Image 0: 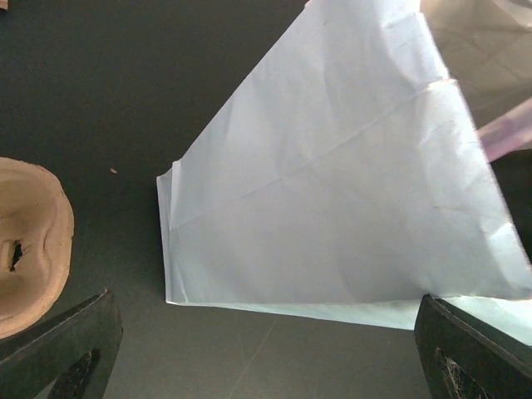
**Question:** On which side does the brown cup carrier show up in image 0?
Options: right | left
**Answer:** left

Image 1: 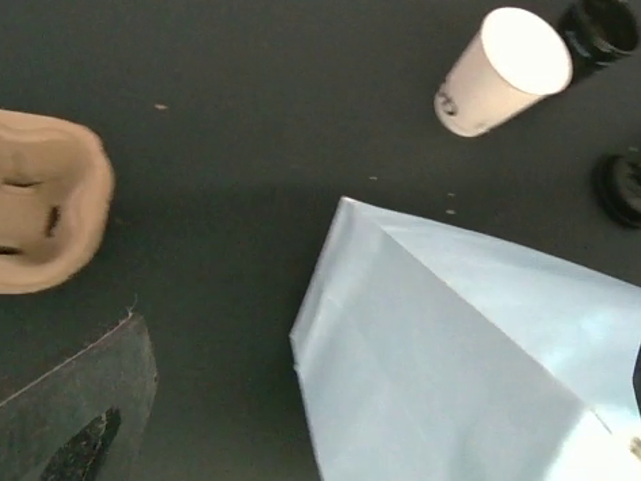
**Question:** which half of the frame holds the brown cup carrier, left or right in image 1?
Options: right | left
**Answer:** left

